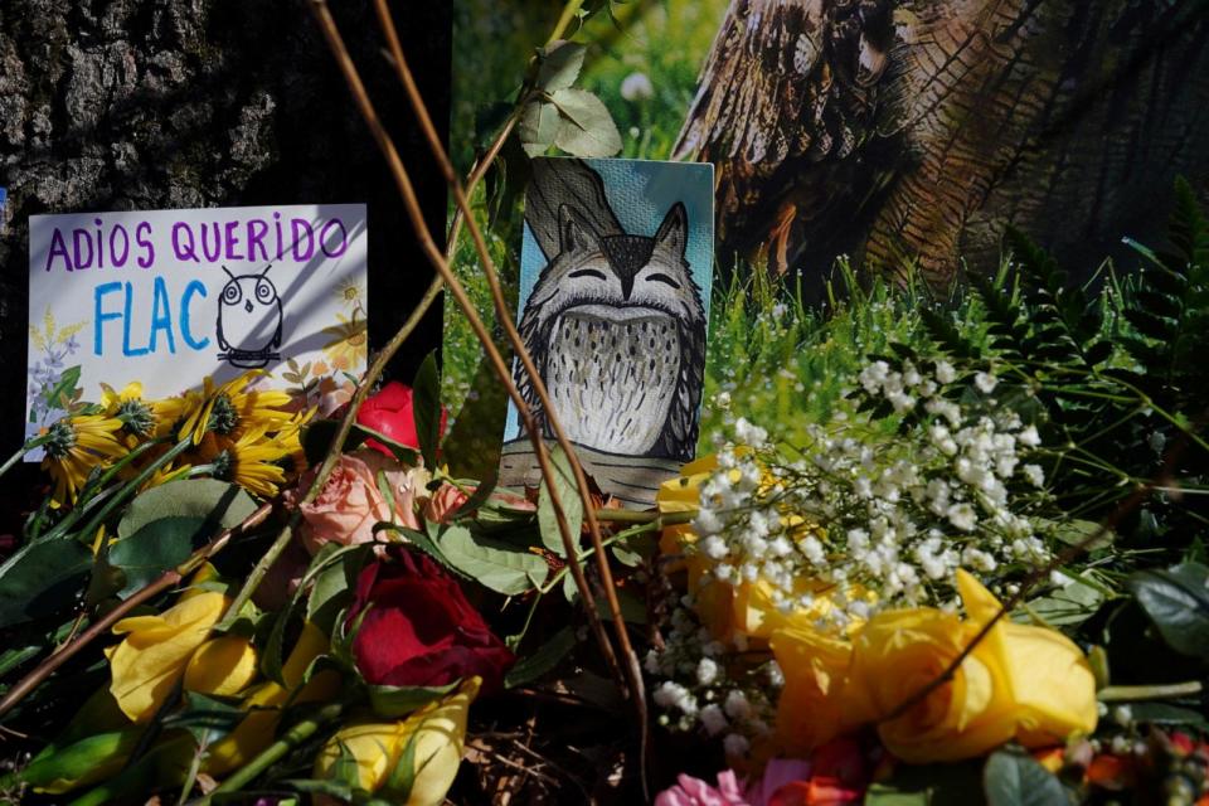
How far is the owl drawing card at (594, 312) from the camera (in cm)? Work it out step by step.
Endpoints: (657, 161), (624, 508)
True size ~ 28.0 cm
Apparent size = sqrt((657 - 624)**2 + (508 - 161)**2) = 349 px
Focal length ~ 1040 px
Depth = focal length * true size / apparent size = 1040 * 28.0 / 349 = 83.4 cm
